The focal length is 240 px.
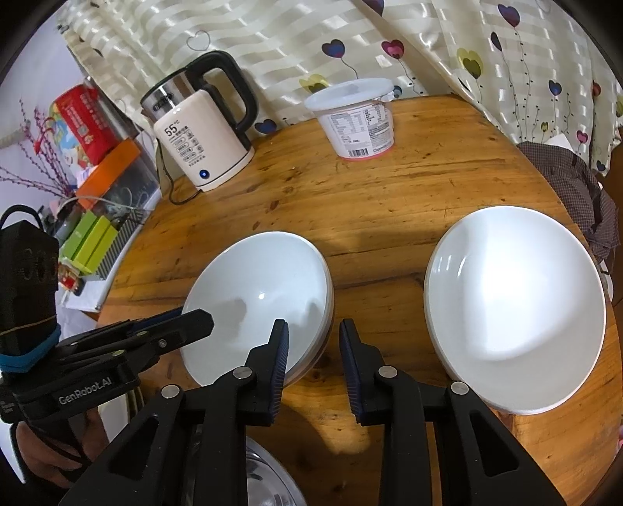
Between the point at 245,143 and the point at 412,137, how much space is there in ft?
1.002

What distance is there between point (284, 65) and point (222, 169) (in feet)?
0.887

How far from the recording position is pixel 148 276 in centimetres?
33.7

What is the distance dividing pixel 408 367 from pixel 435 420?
0.078 metres

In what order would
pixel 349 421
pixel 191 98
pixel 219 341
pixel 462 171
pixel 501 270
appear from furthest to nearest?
pixel 191 98 → pixel 462 171 → pixel 219 341 → pixel 349 421 → pixel 501 270

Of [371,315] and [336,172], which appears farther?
[336,172]

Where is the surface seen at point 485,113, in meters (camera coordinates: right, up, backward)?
(0.338, 0.292, -0.300)

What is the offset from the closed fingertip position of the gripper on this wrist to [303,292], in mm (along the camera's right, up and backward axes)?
(-6, 18, -27)

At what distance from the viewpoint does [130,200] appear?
57.5cm

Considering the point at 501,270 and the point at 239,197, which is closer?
the point at 501,270

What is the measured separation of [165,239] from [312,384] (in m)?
0.377

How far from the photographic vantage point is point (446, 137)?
10.12 inches

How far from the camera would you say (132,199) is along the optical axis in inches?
22.83

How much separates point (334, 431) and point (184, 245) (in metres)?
0.327

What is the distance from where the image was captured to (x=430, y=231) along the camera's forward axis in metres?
0.189

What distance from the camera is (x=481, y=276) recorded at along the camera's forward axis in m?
0.111

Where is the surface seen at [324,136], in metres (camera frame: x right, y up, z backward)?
(0.024, 0.223, -0.373)

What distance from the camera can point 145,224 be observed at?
1.634 ft

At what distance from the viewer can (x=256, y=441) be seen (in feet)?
0.459

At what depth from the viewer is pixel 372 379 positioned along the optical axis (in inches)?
3.01

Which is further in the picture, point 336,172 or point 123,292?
point 123,292

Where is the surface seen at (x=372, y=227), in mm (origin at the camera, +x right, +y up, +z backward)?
(57, 34, -216)

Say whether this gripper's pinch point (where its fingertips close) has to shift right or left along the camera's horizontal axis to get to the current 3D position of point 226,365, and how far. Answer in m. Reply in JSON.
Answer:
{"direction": "left", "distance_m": 0.059}

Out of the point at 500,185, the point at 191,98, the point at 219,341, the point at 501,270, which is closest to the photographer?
the point at 501,270

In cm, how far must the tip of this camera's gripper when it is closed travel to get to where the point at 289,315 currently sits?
3.5

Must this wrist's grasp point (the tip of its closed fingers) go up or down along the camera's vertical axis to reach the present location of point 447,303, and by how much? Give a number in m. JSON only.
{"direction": "up", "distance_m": 0.018}

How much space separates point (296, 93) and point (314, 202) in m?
0.330
